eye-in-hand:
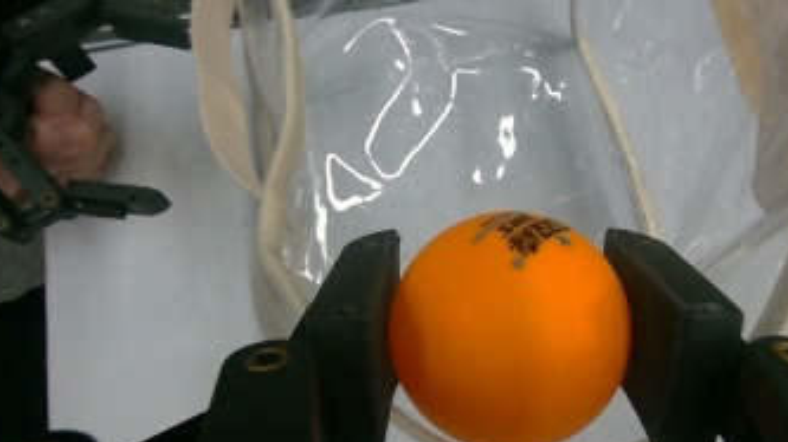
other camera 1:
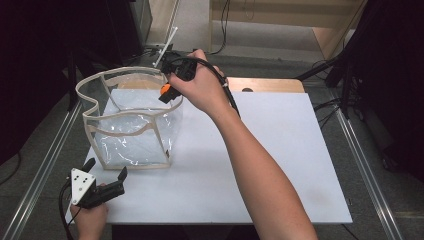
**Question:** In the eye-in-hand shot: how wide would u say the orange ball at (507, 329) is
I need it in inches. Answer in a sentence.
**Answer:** I'd say 1.6 inches.

